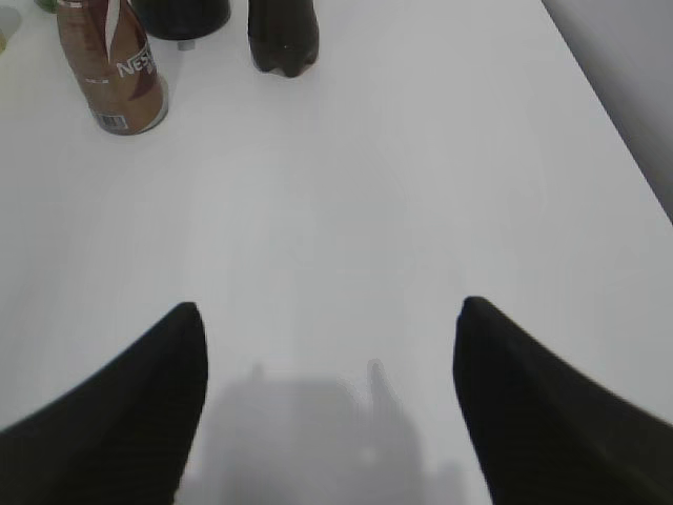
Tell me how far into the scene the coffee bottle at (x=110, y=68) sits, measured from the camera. 13.7 inches
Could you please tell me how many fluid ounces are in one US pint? 16 US fluid ounces.
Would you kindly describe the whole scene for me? A smooth, glossy white surface fills most of the view, with a dark grey area beyond its edge on the right. At the top left stand a brown container with white lettering and a couple of black objects, all partly cut off by the frame. Two dark gripper fingers reach in from the bottom, and a faint reflection shows on the surface between them.
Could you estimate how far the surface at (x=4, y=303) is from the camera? 12.1 inches
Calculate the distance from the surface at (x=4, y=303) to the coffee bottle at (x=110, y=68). 6.4 inches
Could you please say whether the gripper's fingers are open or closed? The gripper's fingers are open.
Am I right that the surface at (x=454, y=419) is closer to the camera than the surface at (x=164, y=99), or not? yep
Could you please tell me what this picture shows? It shows a mostly empty white tabletop with a brown container and a few dark objects at the far edge, and two dark gripper fingers in the foreground.
